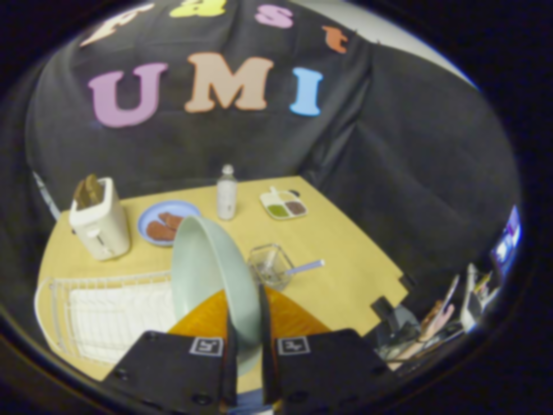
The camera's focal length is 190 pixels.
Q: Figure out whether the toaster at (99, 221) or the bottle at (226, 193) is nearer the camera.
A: the toaster
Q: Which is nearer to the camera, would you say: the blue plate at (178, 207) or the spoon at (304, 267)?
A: the spoon
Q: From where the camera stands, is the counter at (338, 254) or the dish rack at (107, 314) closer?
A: the dish rack
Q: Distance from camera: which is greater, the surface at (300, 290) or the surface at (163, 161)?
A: the surface at (163, 161)
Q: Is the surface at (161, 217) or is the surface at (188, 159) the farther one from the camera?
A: the surface at (188, 159)
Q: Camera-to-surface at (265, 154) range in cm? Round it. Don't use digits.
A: ninety centimetres
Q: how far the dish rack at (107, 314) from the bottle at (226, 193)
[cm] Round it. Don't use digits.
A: fifty-one centimetres
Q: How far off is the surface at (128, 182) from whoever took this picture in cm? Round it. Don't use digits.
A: sixty-three centimetres
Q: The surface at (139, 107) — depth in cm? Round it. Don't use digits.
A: forty-six centimetres
